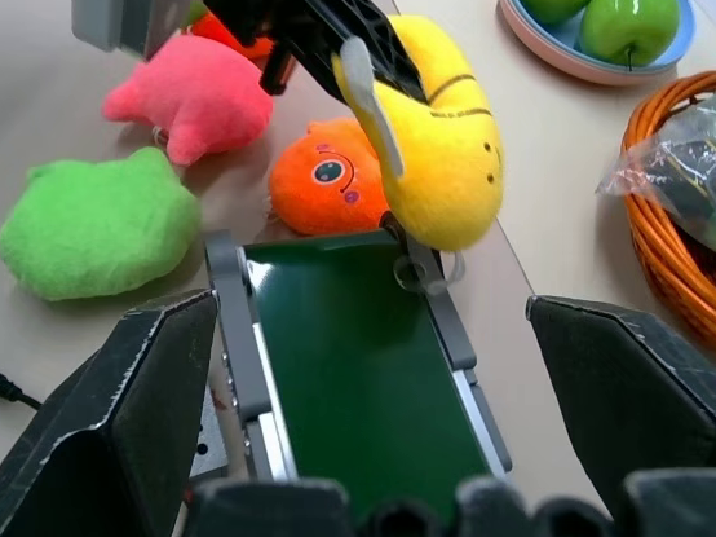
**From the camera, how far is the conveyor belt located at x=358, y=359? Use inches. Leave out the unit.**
8.8

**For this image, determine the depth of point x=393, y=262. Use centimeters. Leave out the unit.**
25.5

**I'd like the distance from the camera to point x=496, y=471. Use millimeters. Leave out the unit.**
212

